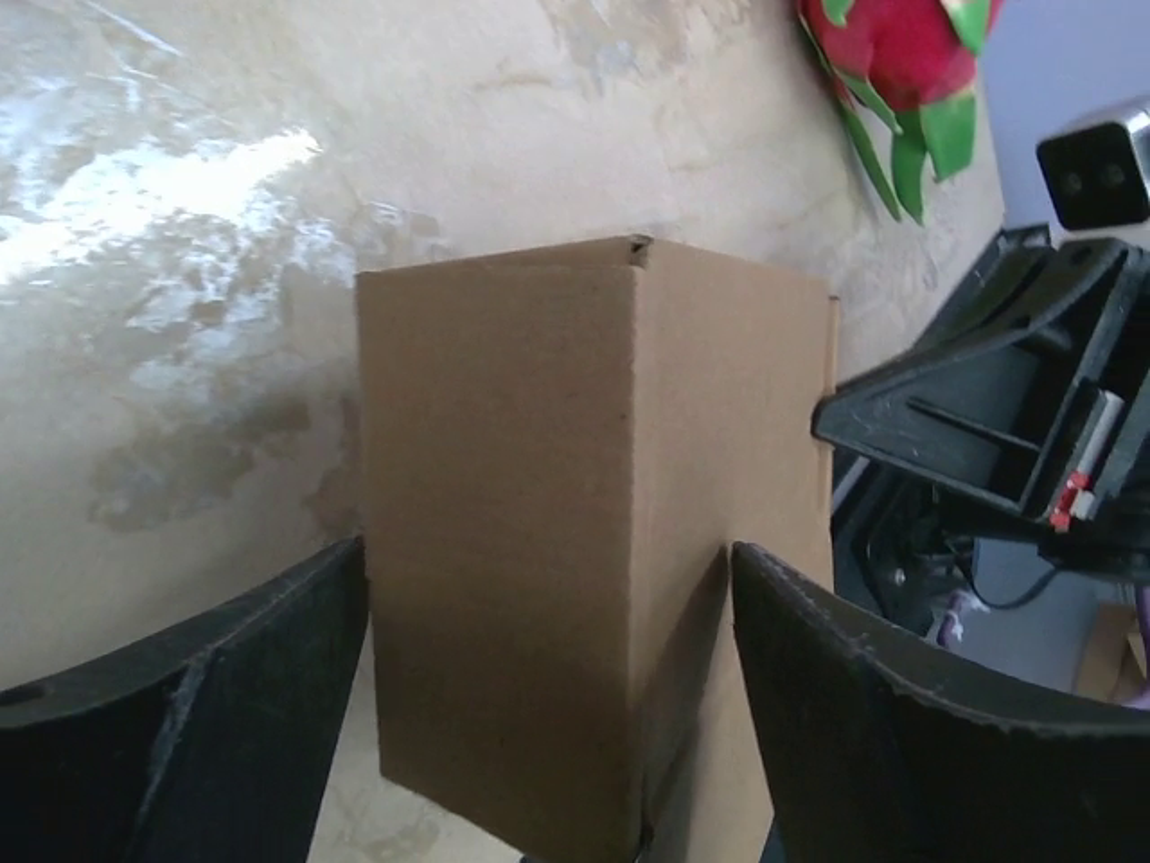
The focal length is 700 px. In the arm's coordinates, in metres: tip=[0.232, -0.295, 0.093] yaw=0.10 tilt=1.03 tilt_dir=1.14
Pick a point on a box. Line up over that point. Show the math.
Box: pixel (588, 409)
Where the gripper would land: (547, 553)
Gap right in the picture ~ -0.028 m (as if seen from straight overhead; perspective puts the point's pixel right of the landing spot)
Gap up in the picture ~ 0.028 m
Picture right, in the arm's axes = (cos(yaw), sin(yaw)) = (cos(0.10), sin(0.10)) = (0.995, 0.100)
Picture up, in the arm's axes = (-sin(yaw), cos(yaw)) = (-0.100, 0.995)
Move = gap right * picture right + gap up * picture up = -0.028 * (0.995, 0.100) + 0.028 * (-0.100, 0.995) = (-0.031, 0.025) m
New position = tip + move = (0.232, -0.295) + (-0.031, 0.025) = (0.201, -0.270) m
Length of the move = sqrt((-0.031)**2 + 0.025**2) = 0.040 m
Lined up to begin with (within 0.02 m)? 0.040 >= 0.02, so no
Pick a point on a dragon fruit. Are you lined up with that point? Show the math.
Dragon fruit: pixel (901, 58)
Where the gripper would land: (547, 553)
Gap right in the picture ~ 0.227 m
Gap up in the picture ~ 0.197 m
Picture right, in the arm's axes = (cos(yaw), sin(yaw)) = (cos(0.10), sin(0.10)) = (0.995, 0.100)
Picture up, in the arm's axes = (-sin(yaw), cos(yaw)) = (-0.100, 0.995)
Move = gap right * picture right + gap up * picture up = 0.227 * (0.995, 0.100) + 0.197 * (-0.100, 0.995) = (0.206, 0.219) m
New position = tip + move = (0.232, -0.295) + (0.206, 0.219) = (0.438, -0.076) m
Length of the move = sqrt(0.206**2 + 0.219**2) = 0.301 m
Lined up (within 0.02 m)? 0.301 >= 0.02, so no
